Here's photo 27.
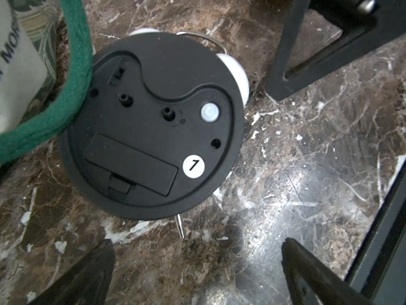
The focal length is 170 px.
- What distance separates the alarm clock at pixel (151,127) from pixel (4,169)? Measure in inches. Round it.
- 6 inches.
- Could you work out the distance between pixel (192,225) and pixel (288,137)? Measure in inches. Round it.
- 5 inches.
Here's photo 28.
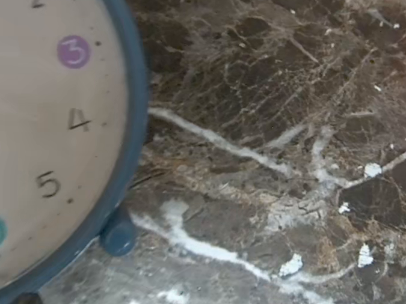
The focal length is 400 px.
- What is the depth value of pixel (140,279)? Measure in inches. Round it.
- 7 inches.
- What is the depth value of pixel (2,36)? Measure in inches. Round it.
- 5 inches.
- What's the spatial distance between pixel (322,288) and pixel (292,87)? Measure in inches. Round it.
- 4 inches.
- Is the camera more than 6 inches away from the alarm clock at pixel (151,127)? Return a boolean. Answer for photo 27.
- False
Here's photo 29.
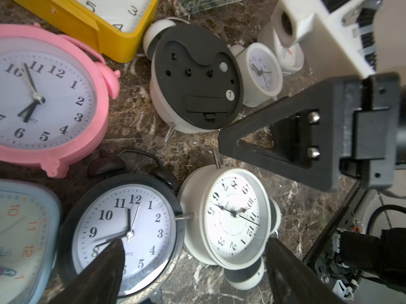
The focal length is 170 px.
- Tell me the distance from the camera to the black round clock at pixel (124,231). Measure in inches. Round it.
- 6 inches.
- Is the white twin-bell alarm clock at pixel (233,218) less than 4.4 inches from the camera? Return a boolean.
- False
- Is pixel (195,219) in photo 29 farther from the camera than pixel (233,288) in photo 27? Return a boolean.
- True
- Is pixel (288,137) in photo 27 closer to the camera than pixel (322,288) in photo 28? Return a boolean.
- True
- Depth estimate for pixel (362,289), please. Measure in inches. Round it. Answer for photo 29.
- 16 inches.
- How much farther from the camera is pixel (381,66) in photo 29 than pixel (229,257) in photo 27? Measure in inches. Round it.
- 13 inches.
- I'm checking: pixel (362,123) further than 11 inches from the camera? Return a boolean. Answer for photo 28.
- False
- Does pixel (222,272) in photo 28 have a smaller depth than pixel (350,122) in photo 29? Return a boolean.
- False
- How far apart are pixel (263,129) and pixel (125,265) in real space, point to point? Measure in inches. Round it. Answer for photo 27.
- 6 inches.
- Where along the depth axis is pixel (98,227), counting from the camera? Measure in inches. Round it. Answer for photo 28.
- 5 inches.
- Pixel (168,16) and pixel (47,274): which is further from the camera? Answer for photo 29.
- Pixel (168,16).
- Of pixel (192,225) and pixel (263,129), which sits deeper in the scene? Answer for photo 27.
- Pixel (263,129).
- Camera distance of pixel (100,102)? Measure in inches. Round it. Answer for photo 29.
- 6 inches.
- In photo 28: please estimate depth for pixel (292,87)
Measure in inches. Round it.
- 7 inches.
